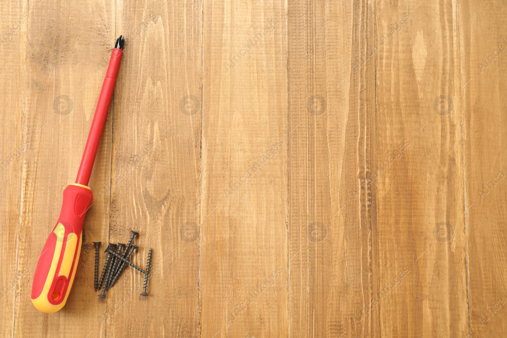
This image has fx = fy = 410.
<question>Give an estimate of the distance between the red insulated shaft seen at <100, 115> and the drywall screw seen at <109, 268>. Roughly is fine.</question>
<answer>Straight line: 12 cm.</answer>
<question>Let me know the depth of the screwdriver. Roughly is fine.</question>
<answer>It's about 29 cm away.</answer>
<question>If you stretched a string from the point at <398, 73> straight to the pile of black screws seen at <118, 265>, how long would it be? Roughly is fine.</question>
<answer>I'd say 27 cm.</answer>
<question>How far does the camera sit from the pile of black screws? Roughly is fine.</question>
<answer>Around 32 cm.</answer>
